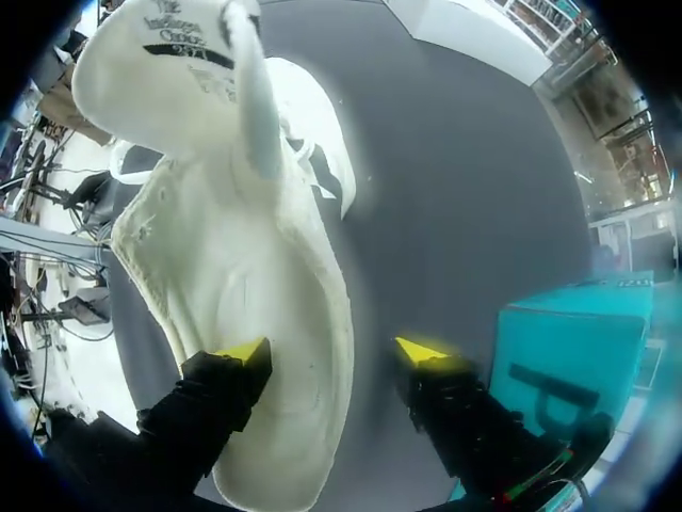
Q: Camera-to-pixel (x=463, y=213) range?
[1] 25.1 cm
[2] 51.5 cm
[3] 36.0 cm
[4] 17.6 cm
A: [4]
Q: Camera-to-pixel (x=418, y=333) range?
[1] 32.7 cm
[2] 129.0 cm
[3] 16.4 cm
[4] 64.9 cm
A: [3]
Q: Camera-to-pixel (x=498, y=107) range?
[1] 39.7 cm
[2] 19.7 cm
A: [2]
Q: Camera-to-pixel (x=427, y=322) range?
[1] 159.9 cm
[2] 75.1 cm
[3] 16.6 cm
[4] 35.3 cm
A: [3]
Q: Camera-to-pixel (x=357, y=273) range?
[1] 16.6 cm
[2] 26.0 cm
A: [1]
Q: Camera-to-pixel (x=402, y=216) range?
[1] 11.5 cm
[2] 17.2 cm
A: [2]
